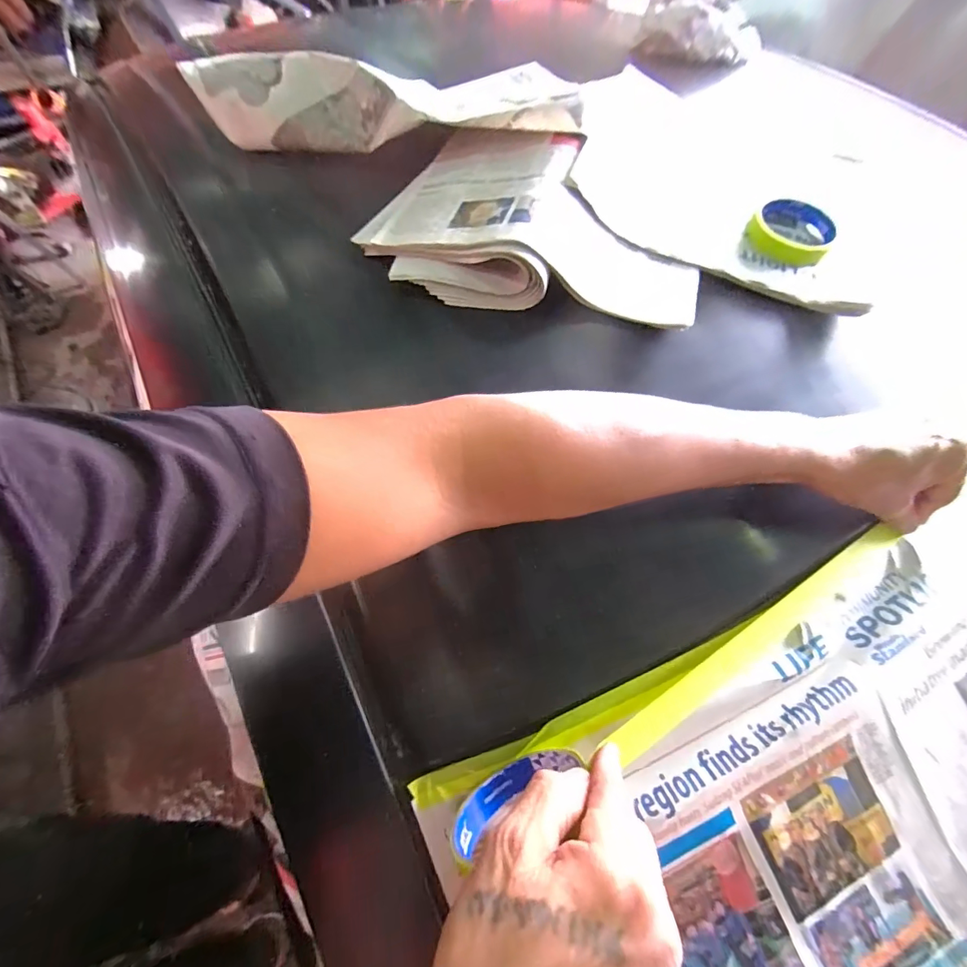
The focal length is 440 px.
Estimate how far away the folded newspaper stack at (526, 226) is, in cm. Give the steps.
Edges: (352, 237), (699, 274)
True span ~ 33.8 cm
Span in the image = sqrt((699 - 352)**2 + (274 - 237)**2) = 349 px
Depth = focal length * true span / span in the image = 440 * 33.8 / 349 = 42.6 cm
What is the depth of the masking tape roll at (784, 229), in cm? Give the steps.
Edges: (743, 233), (836, 233)
True span ~ 9.8 cm
Span in the image = 836 - 743 = 93 px
Depth = focal length * true span / span in the image = 440 * 9.8 / 93 = 46.4 cm
